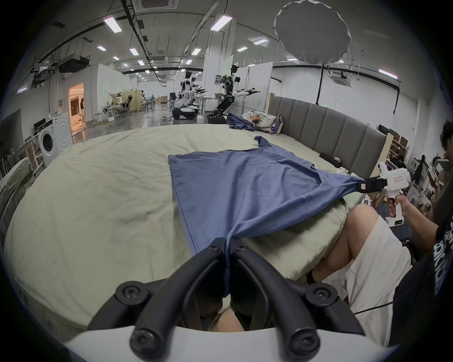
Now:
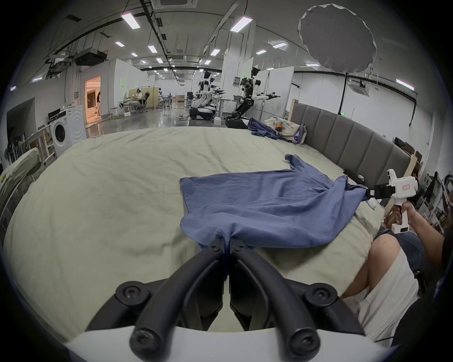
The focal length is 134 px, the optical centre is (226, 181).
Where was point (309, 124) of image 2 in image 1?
[285, 114]
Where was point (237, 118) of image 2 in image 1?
[218, 115]
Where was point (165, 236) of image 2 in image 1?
[150, 207]
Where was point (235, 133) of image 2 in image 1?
[214, 128]
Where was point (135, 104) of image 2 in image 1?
[118, 109]
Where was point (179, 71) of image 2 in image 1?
[161, 72]
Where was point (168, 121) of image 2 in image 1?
[152, 123]
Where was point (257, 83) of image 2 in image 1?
[237, 79]
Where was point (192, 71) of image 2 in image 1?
[173, 72]
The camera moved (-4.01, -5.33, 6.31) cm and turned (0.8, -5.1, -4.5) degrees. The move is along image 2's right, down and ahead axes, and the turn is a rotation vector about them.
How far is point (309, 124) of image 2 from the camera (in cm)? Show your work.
In image 1: (285, 114)
Lens distortion: too large to triangulate
Depth by eye ≈ 93.3 cm
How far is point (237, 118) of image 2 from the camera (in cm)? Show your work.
In image 1: (218, 115)
Lens distortion: too large to triangulate
Depth by eye ≈ 260.4 cm
